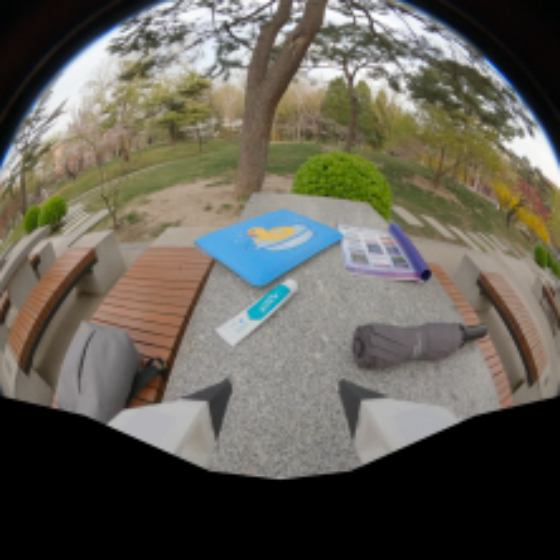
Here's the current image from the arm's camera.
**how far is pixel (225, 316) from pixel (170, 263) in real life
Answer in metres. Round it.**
~0.86 m

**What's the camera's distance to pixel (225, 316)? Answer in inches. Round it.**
~14 in

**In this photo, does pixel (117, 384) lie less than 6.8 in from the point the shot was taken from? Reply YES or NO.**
NO

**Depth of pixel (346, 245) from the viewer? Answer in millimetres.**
~589 mm

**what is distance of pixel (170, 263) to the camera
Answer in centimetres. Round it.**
~105 cm

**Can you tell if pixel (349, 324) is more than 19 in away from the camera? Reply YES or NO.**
NO

